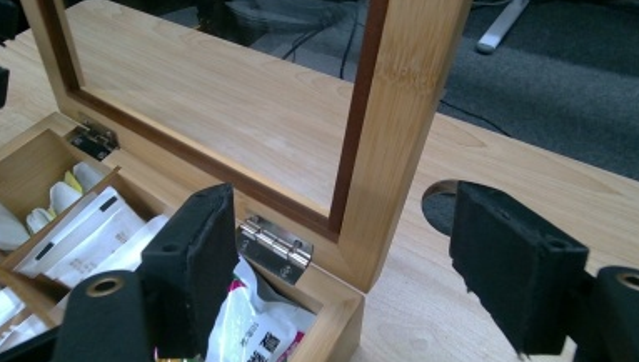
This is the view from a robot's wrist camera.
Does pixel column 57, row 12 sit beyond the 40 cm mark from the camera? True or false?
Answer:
False.
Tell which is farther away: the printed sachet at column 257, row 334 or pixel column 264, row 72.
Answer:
Pixel column 264, row 72.
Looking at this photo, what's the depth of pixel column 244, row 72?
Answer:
36.7 cm.
